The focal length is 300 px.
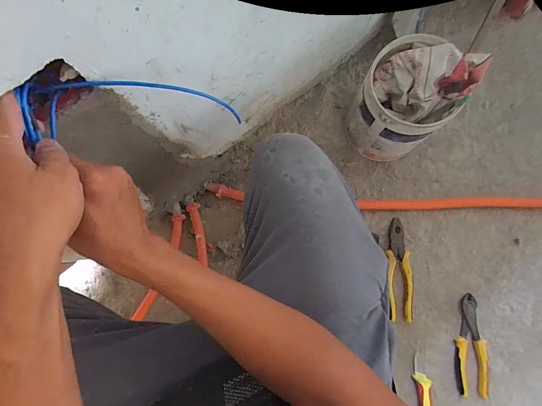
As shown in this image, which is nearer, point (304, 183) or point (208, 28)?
point (208, 28)

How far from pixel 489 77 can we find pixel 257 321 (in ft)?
2.509

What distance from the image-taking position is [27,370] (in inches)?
7.87

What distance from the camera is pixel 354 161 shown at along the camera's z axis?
695 millimetres

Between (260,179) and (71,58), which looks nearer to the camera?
(71,58)

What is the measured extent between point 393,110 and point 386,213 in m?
0.224

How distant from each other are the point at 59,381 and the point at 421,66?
0.588 metres

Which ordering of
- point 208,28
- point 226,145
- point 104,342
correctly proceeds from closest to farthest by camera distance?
1. point 208,28
2. point 104,342
3. point 226,145

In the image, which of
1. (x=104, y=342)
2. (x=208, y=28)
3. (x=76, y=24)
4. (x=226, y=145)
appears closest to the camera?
(x=76, y=24)

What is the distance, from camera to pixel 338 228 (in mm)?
396

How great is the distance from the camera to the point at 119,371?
377mm

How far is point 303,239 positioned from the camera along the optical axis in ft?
1.244

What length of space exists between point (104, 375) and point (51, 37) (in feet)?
1.206

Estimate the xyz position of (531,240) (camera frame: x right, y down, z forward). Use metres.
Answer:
(0.547, 0.078, 0.641)

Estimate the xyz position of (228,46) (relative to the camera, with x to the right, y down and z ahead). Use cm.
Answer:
(-5.3, -19.6, 38.1)

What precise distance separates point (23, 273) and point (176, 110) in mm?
279

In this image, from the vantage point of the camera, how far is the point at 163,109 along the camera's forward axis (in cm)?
39.9

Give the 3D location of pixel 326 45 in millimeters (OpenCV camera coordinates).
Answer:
(104, -295, 570)

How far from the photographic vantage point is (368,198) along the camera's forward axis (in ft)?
2.257

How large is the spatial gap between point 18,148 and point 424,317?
721 millimetres

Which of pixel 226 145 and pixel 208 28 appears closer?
pixel 208 28

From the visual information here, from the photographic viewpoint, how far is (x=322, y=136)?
70.2 centimetres

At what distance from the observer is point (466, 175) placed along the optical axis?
26.40 inches
